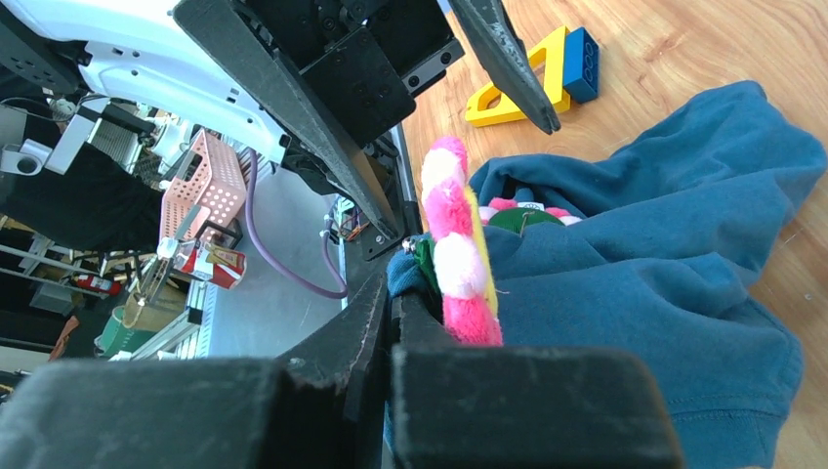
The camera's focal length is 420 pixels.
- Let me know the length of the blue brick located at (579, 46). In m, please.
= 0.071
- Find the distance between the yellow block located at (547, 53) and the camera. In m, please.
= 0.418
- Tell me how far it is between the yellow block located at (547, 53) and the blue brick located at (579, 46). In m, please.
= 0.038
